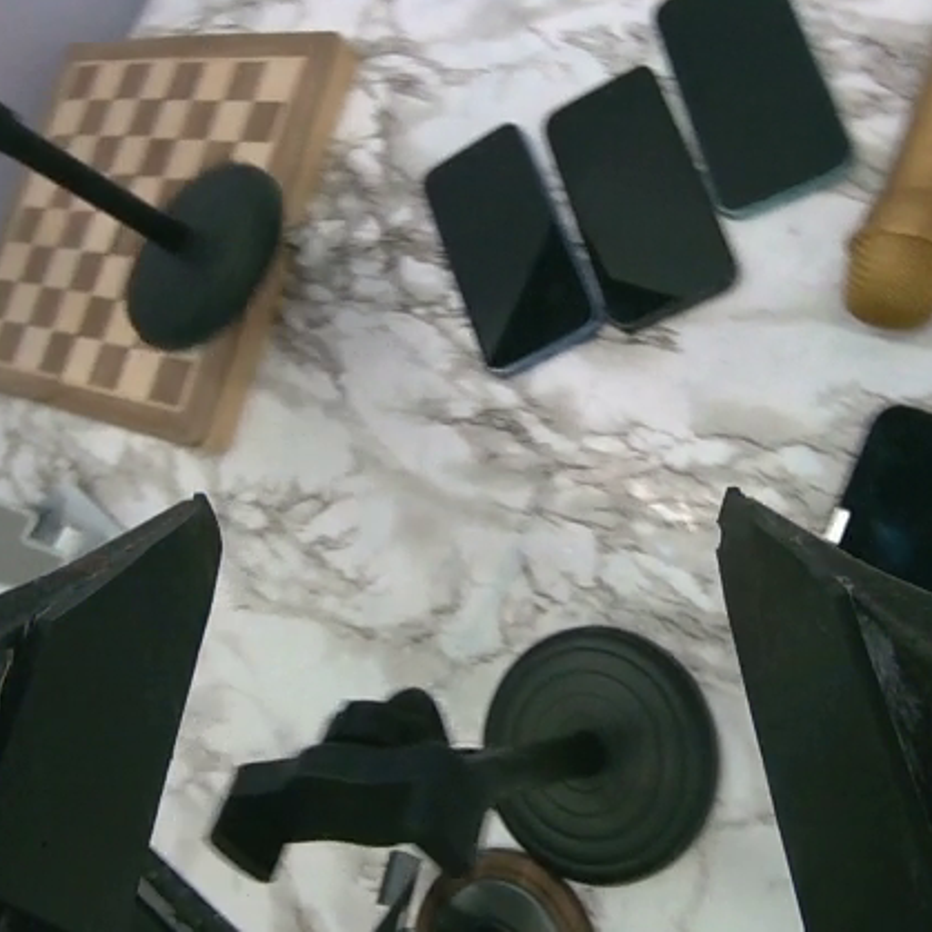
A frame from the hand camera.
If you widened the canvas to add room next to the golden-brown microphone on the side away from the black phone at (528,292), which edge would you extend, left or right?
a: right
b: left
a
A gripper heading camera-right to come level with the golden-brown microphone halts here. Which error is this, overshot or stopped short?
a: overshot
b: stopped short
b
